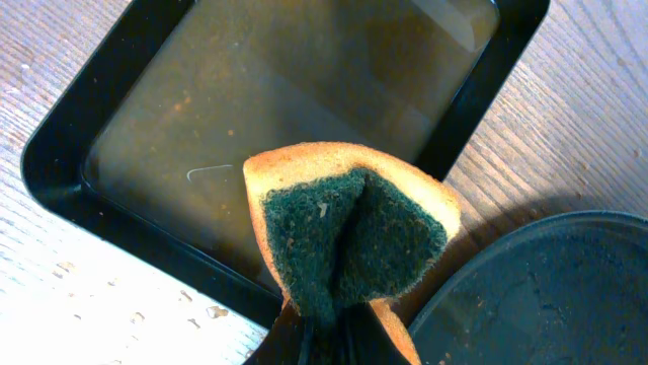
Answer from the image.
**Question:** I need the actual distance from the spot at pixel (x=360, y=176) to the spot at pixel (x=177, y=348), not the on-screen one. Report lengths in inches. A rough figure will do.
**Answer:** 8

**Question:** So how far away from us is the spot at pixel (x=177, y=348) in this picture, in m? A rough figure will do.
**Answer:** 0.21

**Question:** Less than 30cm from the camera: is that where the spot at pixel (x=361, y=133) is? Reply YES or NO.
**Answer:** YES.

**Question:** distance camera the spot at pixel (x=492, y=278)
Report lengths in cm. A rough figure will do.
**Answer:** 25

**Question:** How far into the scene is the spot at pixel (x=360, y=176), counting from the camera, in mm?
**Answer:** 74

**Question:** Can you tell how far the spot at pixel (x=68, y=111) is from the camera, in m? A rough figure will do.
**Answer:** 0.16

